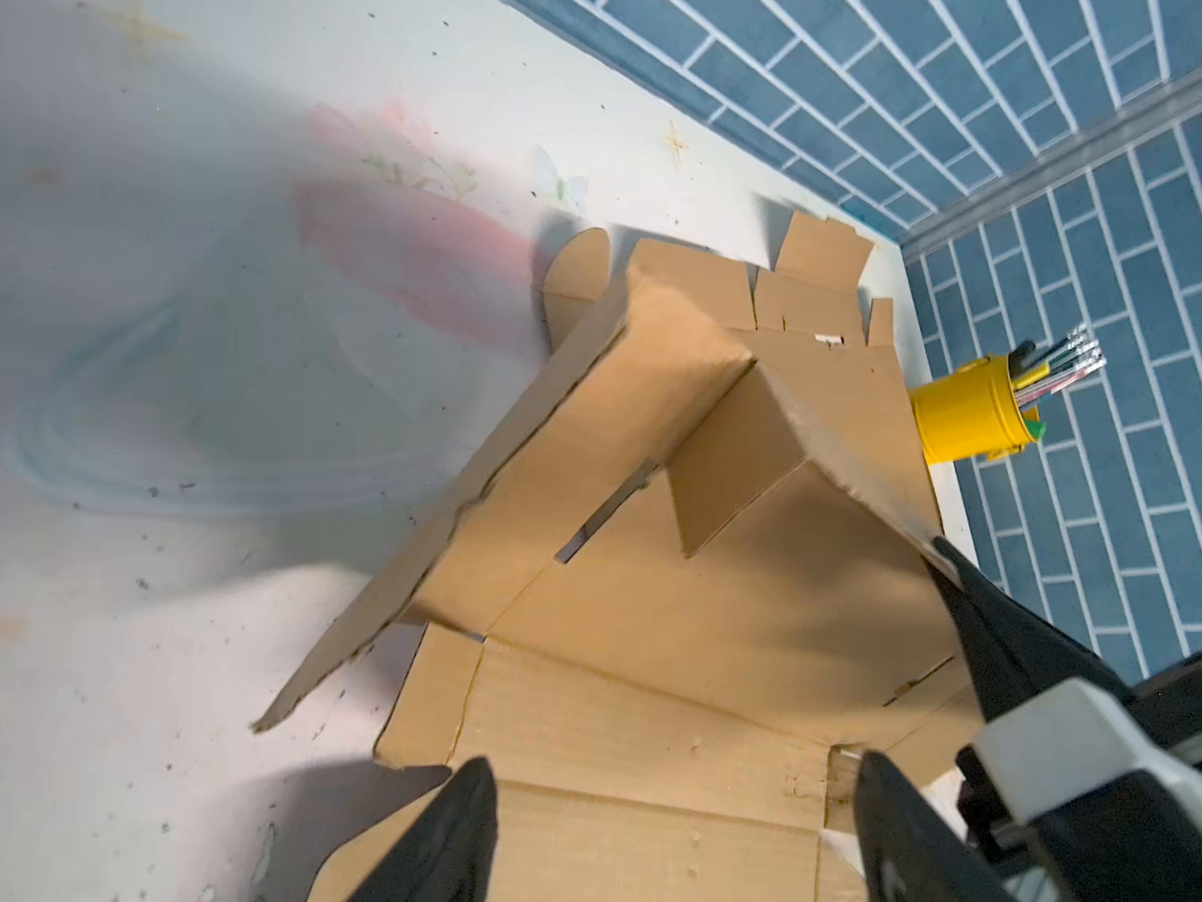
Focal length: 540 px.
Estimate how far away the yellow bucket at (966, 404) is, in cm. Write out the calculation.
Physical size: about 10.1 cm
Opposite edges: (962, 367), (988, 458)
Apparent size = sqrt((988 - 962)^2 + (458 - 367)^2) = 95 px
Depth = focal length * physical size / apparent size = 540 * 10.1 / 95 = 57.4 cm
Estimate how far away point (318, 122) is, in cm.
25.5
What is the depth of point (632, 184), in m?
0.396
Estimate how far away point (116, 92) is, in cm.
20.7
